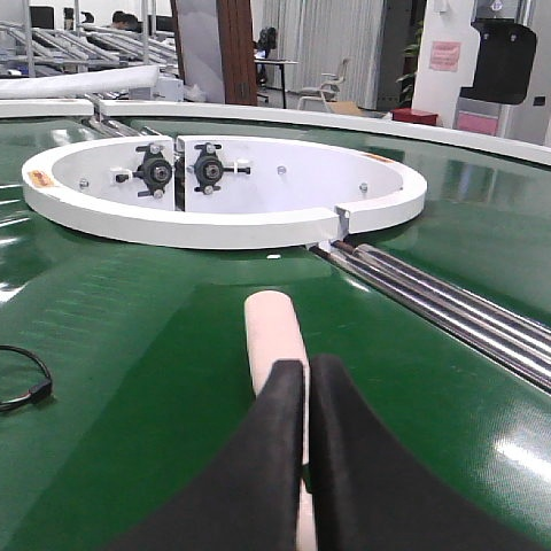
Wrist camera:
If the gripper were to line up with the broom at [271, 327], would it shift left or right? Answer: Left.
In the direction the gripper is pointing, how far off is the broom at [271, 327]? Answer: 0.255 m.
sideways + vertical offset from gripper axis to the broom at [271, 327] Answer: 0.019 m left, 0.120 m down.
